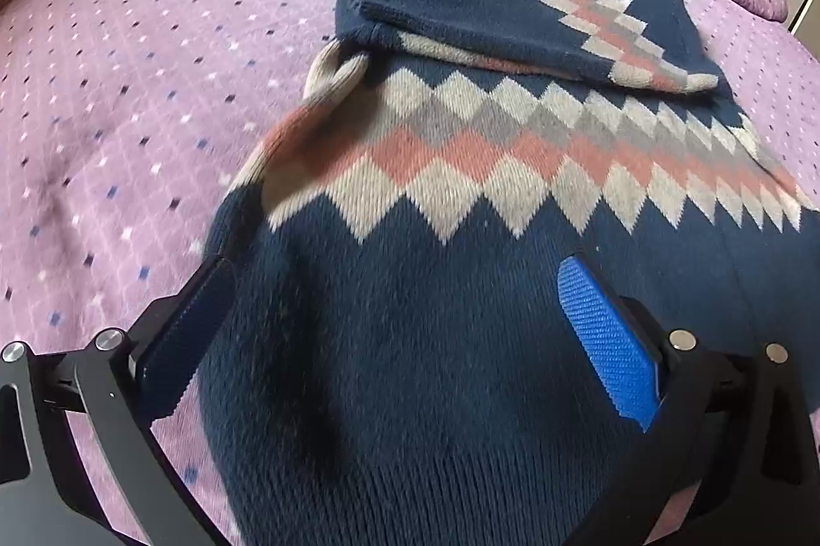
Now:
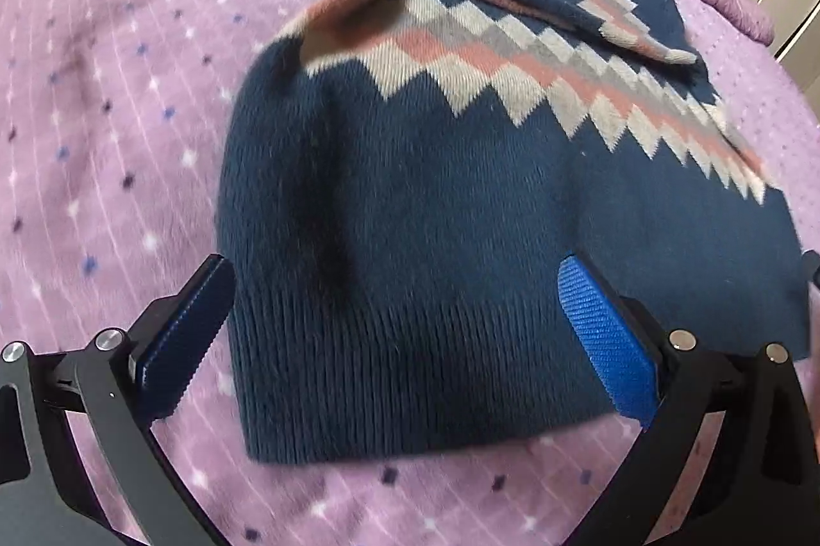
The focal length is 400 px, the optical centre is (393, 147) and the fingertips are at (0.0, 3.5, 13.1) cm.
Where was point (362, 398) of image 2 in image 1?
out of view
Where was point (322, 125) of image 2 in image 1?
[291, 291]
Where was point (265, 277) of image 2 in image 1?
[250, 461]
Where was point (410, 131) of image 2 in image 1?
[391, 274]
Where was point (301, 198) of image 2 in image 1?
[277, 376]
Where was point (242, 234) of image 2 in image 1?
[223, 424]
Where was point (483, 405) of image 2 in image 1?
[481, 541]
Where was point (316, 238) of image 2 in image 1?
[297, 412]
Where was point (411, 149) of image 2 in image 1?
[394, 295]
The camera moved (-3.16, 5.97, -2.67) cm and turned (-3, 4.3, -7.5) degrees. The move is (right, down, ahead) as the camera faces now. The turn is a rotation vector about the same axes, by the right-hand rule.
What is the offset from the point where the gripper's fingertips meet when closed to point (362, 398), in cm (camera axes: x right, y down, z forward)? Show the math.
In image 1: out of view, so can't triangulate
Depth ≈ 13.6 cm
Right of the camera ≈ -1.2 cm
Down from the camera ≈ 10.0 cm
From the fingertips = (right, down, depth) − fingertips = (-1.2, 10.0, 13.6) − (0.0, 3.5, 13.1) = (-1.2, 6.5, 0.5) cm
Between the fingers? no
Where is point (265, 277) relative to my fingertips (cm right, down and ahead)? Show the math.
In image 1: (250, 461)
Lens distortion: too large to triangulate
Depth ≈ 14.2 cm
Right of the camera ≈ -4.9 cm
Down from the camera ≈ 5.0 cm
From the fingertips = (right, down, depth) − fingertips = (-4.9, 5.0, 14.2) − (0.0, 3.5, 13.1) = (-4.9, 1.5, 1.1) cm
Between the fingers? no
